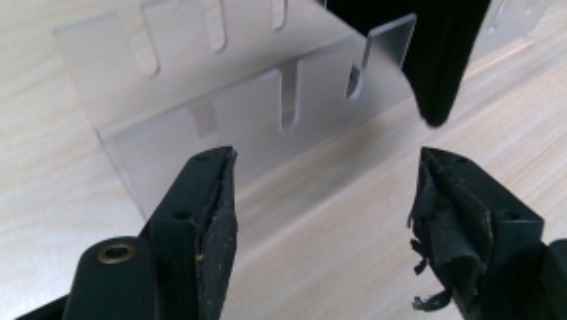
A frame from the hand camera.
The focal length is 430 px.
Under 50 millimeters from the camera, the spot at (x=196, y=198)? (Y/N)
N

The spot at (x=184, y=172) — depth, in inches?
3.6 inches

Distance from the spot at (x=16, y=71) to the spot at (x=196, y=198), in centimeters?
23.9 centimeters

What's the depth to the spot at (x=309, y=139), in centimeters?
22.9 centimeters

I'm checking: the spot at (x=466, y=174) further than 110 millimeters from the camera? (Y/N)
N

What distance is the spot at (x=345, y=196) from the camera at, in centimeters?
22.4 centimeters

